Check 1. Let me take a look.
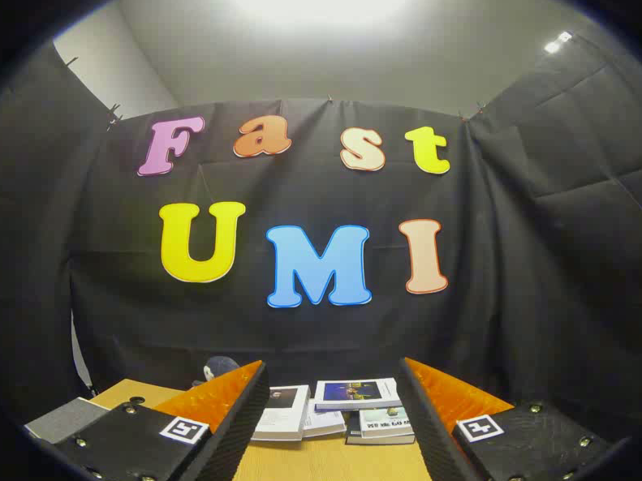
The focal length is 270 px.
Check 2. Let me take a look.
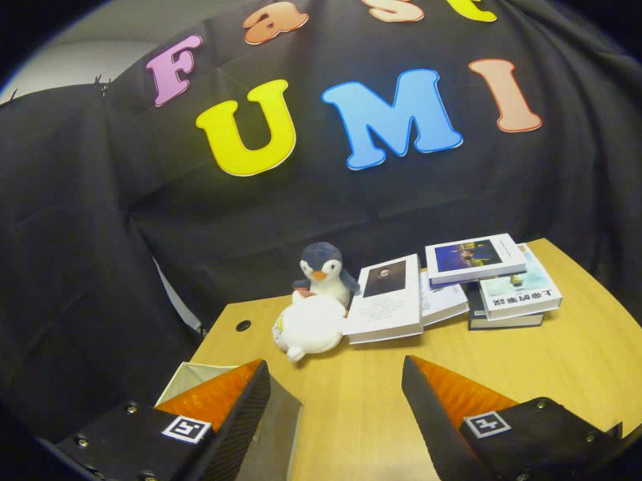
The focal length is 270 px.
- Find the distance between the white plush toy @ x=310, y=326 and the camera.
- approx. 0.542 meters
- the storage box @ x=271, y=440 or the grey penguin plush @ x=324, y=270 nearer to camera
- the storage box
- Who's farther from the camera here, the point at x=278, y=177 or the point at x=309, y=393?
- the point at x=278, y=177
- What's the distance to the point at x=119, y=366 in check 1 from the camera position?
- approx. 0.711 meters
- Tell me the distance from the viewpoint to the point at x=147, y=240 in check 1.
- approx. 0.872 meters
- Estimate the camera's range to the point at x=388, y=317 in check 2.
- approx. 0.504 meters
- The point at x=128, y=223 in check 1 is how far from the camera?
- approx. 0.877 meters
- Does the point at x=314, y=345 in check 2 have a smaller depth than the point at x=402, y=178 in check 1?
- yes
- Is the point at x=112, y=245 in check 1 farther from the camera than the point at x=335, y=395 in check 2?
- yes
